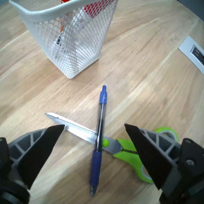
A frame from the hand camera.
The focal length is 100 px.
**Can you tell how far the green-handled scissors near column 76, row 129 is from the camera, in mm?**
130 millimetres

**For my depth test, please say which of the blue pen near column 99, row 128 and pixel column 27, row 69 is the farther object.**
pixel column 27, row 69

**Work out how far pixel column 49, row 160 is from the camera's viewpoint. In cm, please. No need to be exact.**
12 centimetres

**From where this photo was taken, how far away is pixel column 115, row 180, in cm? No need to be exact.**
12 centimetres

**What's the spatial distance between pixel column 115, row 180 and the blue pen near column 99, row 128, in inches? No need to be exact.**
3 inches

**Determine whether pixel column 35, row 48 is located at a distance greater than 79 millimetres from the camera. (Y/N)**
Y

